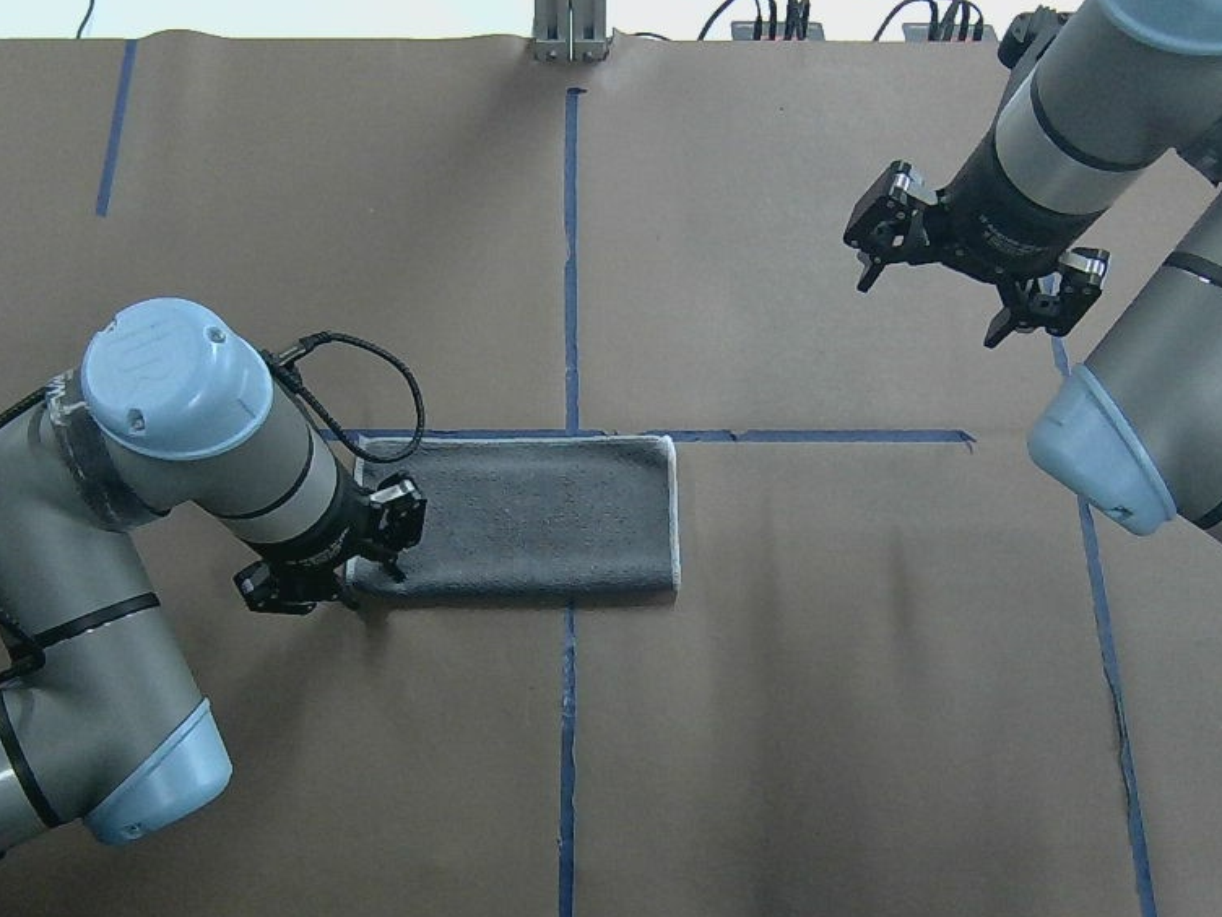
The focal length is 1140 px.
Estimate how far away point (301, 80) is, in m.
1.021
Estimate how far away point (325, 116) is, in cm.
101.4
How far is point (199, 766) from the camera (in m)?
0.572
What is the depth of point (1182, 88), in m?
0.481
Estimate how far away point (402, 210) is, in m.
0.974
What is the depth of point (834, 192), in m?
0.981
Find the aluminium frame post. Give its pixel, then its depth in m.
(571, 23), 0.991 m
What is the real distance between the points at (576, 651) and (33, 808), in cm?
38.8
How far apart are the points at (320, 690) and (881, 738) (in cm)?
40.6
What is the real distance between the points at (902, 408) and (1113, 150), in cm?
38.0
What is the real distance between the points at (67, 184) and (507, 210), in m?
0.380
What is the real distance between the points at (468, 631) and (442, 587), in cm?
3.8
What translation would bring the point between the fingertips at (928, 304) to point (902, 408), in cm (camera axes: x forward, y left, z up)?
14.5, -2.2, -4.8
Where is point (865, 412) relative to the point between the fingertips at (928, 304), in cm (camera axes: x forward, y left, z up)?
14.7, 0.7, -5.1
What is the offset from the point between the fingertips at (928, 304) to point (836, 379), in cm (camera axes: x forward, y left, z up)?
16.3, 2.7, -2.2
